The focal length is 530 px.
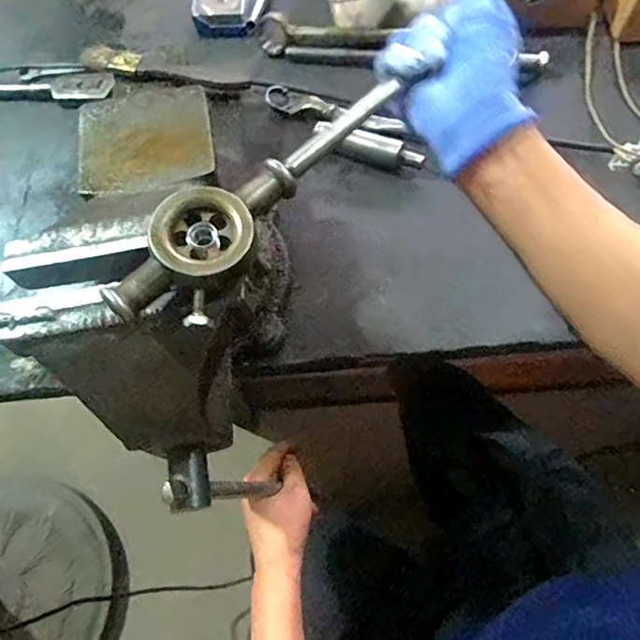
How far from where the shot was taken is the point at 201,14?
681mm

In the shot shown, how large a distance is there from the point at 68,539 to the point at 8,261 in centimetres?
82.7

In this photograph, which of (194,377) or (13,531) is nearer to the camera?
(194,377)

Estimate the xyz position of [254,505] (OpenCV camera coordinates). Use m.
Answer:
(-0.059, 0.167, 0.478)

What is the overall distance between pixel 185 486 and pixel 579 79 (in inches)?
24.22

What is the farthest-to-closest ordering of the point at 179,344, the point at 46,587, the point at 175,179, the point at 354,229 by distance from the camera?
the point at 46,587, the point at 354,229, the point at 175,179, the point at 179,344

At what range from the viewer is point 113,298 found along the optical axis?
0.282 m

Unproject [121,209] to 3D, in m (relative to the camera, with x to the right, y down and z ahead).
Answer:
(-0.132, -0.073, 0.353)

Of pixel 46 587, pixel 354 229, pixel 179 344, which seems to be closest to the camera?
pixel 179 344

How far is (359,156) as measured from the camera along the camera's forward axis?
0.592 metres

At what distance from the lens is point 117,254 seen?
0.331m

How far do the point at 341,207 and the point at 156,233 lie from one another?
31.0 cm

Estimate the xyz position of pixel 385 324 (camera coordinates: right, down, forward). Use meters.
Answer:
(0.063, 0.004, 0.517)

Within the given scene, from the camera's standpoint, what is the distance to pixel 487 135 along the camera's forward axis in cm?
33.9

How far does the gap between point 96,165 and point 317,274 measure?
0.221 meters

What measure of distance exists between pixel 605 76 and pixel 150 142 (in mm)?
518

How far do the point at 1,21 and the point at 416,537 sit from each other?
2.861 feet

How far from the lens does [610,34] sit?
647 millimetres

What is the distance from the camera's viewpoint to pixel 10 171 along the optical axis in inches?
24.23

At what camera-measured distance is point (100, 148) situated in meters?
0.428

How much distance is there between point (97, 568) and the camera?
950 millimetres

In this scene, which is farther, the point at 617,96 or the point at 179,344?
the point at 617,96
